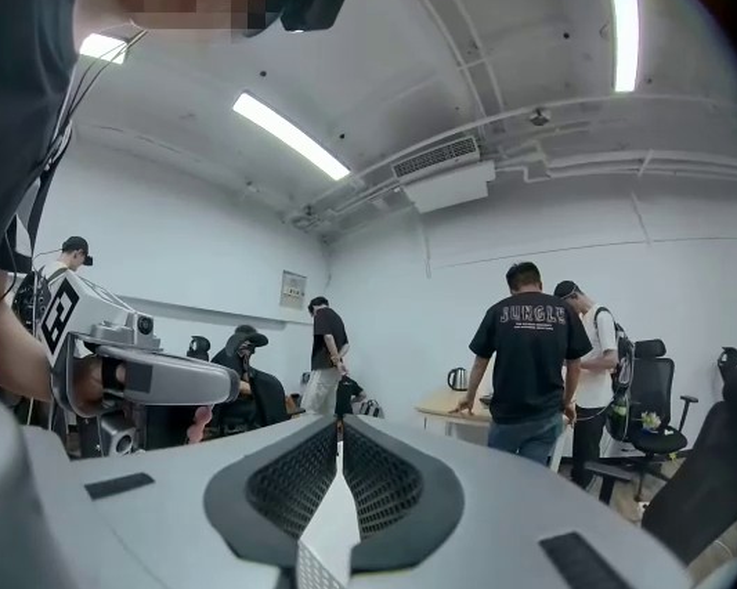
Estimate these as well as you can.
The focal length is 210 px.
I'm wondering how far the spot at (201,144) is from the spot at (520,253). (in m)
3.78 metres
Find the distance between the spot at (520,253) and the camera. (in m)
2.12 metres
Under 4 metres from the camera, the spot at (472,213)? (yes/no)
yes
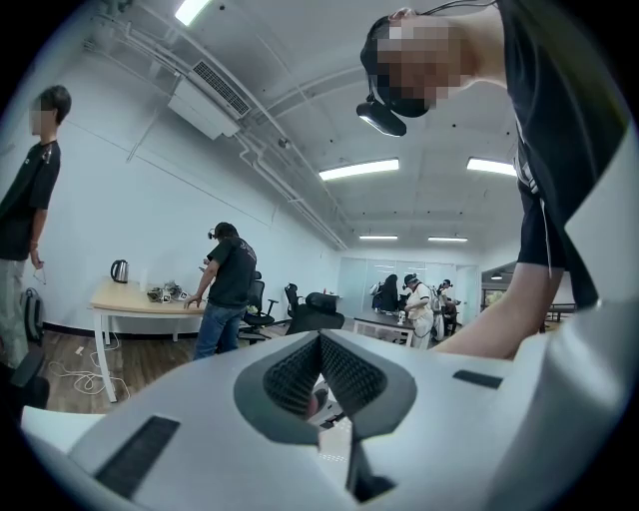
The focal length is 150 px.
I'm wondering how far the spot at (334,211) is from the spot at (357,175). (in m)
1.81 metres
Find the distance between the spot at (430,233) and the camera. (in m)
4.92 metres
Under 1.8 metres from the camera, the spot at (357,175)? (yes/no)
no
